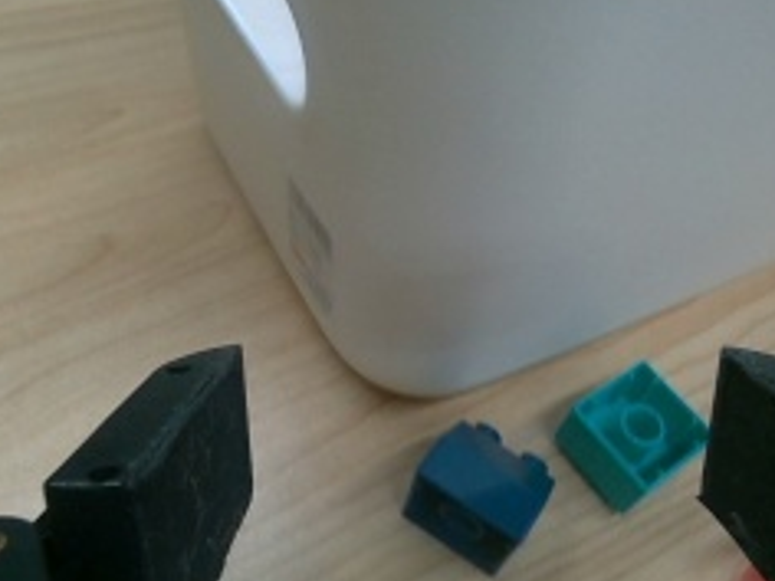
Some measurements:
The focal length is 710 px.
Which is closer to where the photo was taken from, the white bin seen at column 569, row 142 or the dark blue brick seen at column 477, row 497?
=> Comparing the white bin seen at column 569, row 142 with the dark blue brick seen at column 477, row 497, the nearer to the camera is the white bin.
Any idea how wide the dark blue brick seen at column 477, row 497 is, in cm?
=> The real-world width of the dark blue brick seen at column 477, row 497 is close to 3.1 cm.
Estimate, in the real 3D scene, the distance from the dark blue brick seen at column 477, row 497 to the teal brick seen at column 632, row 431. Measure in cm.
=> The direct distance between the dark blue brick seen at column 477, row 497 and the teal brick seen at column 632, row 431 works out to 6.4 cm.
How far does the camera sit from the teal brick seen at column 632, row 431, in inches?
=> The depth of the teal brick seen at column 632, row 431 is 8.4 in.
